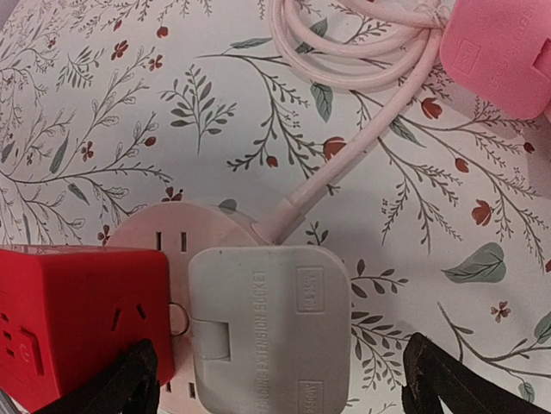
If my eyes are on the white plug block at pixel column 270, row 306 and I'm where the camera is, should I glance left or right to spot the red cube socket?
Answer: left
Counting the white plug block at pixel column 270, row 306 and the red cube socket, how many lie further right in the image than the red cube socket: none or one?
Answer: one
